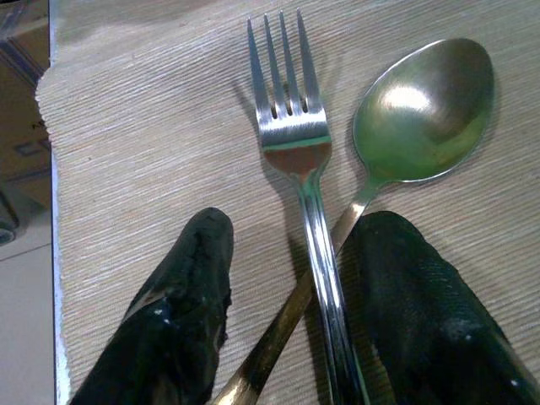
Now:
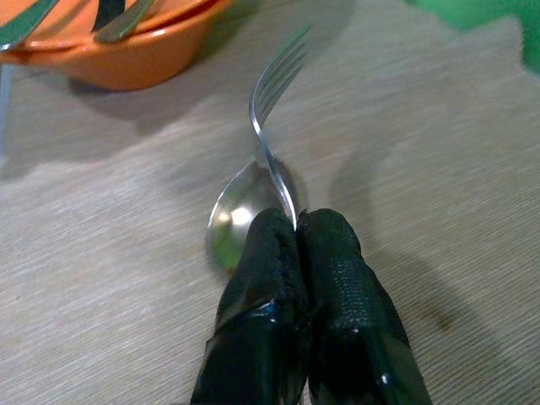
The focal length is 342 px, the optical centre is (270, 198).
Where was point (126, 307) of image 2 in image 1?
[211, 174]
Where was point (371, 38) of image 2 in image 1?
out of view
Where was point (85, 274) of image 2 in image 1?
[161, 137]
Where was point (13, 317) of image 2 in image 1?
[86, 177]
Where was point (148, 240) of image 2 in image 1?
[232, 103]
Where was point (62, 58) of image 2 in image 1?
out of view
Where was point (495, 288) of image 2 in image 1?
out of view
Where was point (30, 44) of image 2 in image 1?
out of view
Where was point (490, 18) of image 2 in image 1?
out of view
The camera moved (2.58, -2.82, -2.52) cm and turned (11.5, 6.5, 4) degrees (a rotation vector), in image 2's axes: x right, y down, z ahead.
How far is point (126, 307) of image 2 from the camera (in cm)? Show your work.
In image 1: (211, 174)
Lens distortion: small
With the camera's turn undone = (211, 174) rotated by (-11.5, -6.5, -4) degrees = (170, 249)
Disparity in y = 249 - 307 = -58 px
Pixels from centre = 249 - 198 = 51 px
Depth = (focal length · move down - pixels from centre · move ahead) / disparity = (342 · (-2.82) - 51 · (-2.52)) / (-58) = (-964.44 - (-128.52)) / (-58) = -835.92 / (-58) = 14.4 cm
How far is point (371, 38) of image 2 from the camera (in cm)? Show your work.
In image 1: out of view, so can't triangulate
Estimated depth ≈ 24.2 cm
